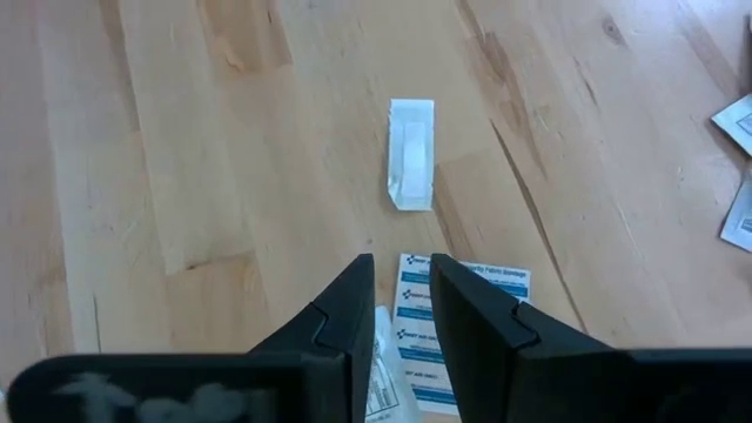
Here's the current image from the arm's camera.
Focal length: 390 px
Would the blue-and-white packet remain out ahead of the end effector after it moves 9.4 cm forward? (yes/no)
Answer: No
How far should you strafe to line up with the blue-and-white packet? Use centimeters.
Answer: About 0.9 cm to the right, I think.
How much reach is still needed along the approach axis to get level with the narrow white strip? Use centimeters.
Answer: I'd say 9.0 cm.
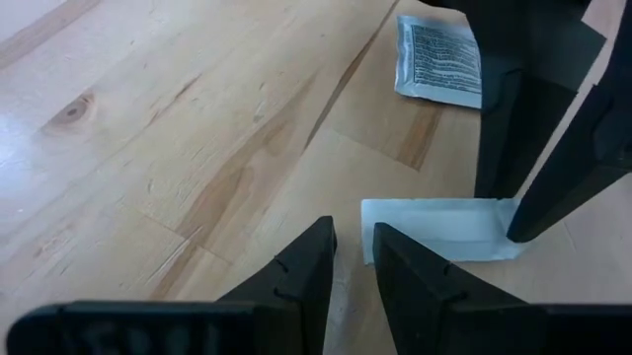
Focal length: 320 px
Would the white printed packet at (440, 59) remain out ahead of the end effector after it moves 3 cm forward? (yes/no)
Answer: Yes
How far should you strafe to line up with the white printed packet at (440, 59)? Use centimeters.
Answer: About 4.7 cm to the right, I think.
